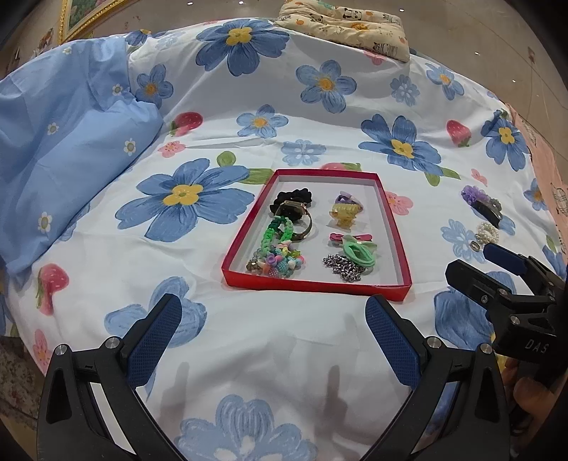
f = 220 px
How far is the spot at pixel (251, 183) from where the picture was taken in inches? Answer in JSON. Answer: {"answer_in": 16.9}
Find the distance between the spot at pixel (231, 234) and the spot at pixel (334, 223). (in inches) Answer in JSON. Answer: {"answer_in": 6.2}
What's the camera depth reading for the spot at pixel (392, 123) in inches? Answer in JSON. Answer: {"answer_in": 21.8}
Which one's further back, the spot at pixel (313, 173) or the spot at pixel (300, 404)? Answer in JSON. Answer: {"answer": "spot at pixel (313, 173)"}
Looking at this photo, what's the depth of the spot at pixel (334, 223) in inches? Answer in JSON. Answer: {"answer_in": 13.1}
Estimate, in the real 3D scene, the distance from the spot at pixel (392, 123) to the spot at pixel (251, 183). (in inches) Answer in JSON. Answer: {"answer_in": 19.8}
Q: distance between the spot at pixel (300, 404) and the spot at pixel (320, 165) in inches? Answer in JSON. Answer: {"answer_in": 18.5}
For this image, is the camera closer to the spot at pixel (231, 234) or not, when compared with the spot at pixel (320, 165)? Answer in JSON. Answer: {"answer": true}
